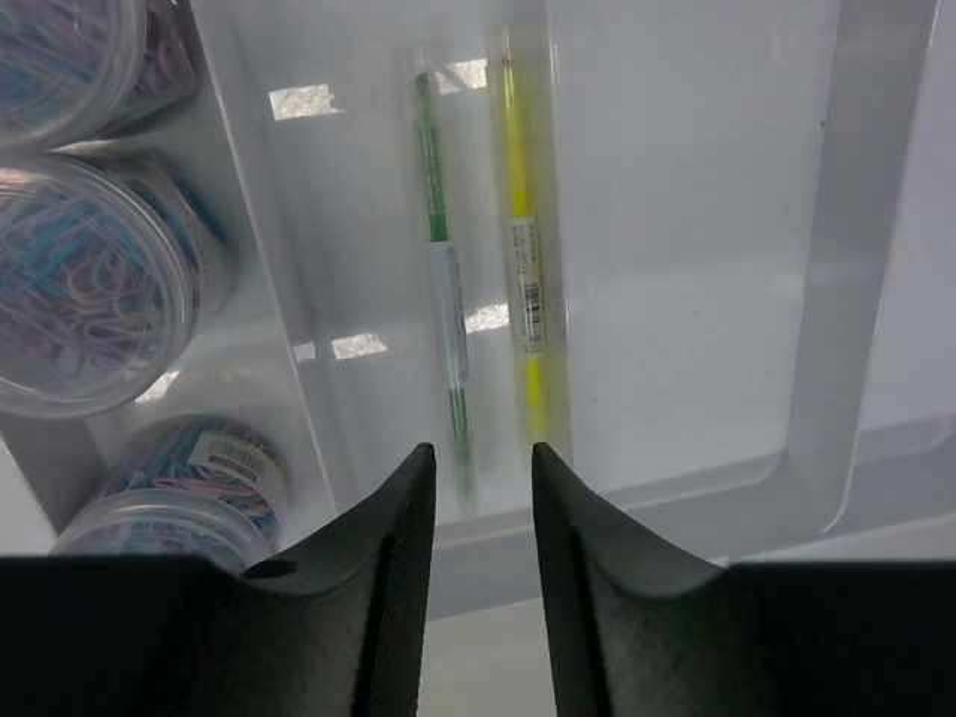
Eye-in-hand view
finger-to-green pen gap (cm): 7
